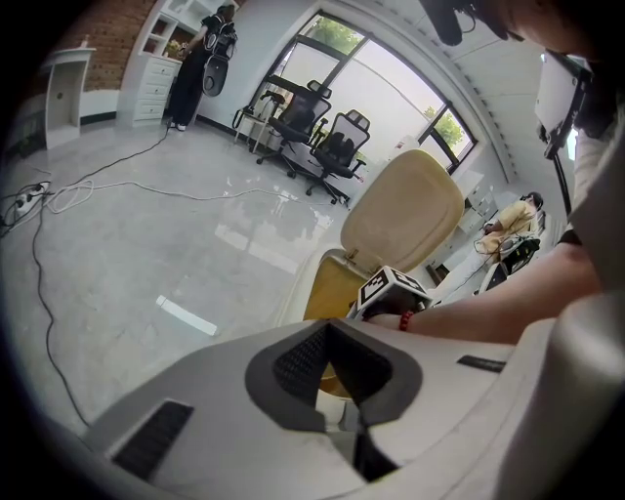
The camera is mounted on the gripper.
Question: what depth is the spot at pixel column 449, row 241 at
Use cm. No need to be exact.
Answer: Around 207 cm.

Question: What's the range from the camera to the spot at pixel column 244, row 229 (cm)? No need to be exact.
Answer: Roughly 70 cm.

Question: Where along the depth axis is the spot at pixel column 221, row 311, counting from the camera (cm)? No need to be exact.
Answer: Estimated at 40 cm.

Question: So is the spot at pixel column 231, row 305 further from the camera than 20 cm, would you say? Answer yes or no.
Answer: yes

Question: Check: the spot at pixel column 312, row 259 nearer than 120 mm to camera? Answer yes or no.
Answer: no

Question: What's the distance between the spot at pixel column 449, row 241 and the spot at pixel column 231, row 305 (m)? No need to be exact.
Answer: Around 3.00 m, point to point.

